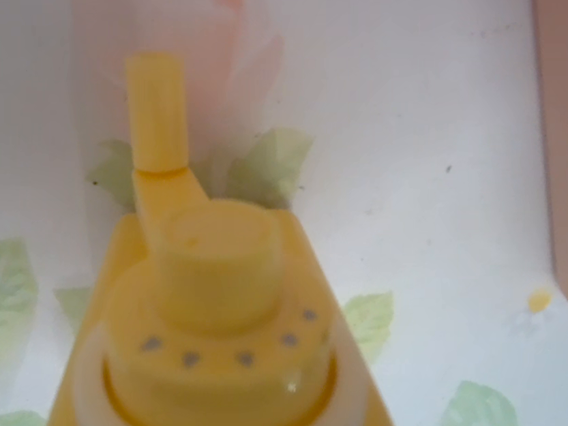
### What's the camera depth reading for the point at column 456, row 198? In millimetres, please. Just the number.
131

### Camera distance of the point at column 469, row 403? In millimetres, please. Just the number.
169

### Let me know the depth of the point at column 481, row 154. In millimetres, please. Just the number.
127

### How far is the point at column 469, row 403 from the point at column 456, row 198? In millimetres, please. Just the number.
79

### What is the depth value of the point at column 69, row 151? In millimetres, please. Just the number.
104

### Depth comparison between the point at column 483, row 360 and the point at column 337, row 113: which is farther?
point at column 483, row 360

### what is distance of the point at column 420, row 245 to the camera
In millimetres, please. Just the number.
135

